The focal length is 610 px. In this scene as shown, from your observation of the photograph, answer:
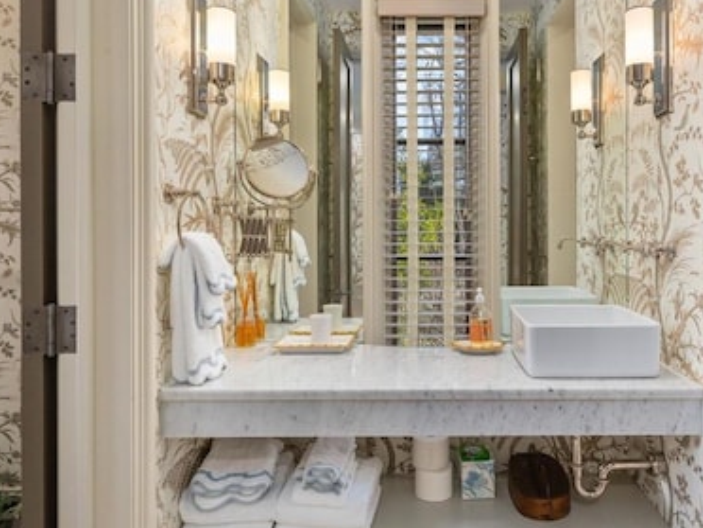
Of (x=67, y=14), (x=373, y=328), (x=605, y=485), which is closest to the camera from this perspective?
(x=67, y=14)

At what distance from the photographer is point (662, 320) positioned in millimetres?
1723

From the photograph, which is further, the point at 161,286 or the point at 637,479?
the point at 637,479

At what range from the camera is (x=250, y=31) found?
2.20m

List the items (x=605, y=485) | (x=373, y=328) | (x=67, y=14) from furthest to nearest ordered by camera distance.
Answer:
(x=373, y=328), (x=605, y=485), (x=67, y=14)

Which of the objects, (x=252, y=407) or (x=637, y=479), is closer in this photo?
(x=252, y=407)

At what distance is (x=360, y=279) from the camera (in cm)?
225

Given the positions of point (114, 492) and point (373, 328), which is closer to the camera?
point (114, 492)

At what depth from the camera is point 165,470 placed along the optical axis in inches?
66.7

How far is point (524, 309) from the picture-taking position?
6.62 ft

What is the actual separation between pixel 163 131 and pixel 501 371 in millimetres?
1118

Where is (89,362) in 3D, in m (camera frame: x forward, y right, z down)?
(1.50, -0.58, 0.22)

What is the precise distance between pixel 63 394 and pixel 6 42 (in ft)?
4.56

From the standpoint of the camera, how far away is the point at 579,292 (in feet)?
6.93

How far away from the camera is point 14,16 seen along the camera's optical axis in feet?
7.25

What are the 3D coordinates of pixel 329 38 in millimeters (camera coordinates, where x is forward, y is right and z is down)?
(2266, -77, -847)

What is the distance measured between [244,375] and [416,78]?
1.15 meters

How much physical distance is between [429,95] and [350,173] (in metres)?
0.40

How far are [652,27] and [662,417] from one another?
1.11 m

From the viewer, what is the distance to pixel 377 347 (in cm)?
212

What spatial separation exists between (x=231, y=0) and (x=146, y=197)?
96 centimetres

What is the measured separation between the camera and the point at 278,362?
6.38ft

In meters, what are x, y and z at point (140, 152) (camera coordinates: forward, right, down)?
(1.49, -0.48, -0.26)
